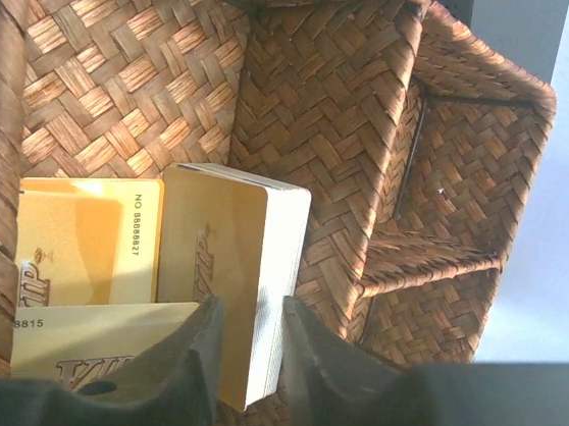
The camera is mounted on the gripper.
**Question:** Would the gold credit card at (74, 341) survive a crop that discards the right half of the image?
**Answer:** yes

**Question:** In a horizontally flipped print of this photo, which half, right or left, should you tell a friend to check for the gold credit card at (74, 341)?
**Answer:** right

